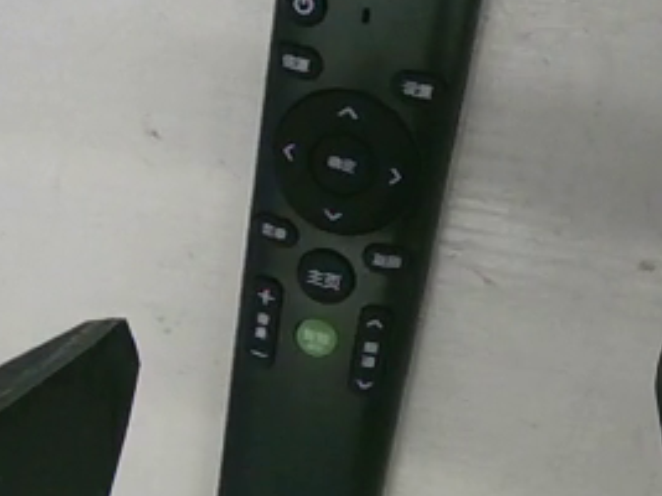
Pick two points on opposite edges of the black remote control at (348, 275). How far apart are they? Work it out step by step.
Physical size ≈ 3.8 cm
Endpoints: (245, 256), (423, 290)
Apparent size = √((423 - 245)² + (290 - 256)²) = 181 px
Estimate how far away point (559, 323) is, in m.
0.211
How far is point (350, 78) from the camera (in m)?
0.186
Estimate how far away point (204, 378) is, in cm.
23.7
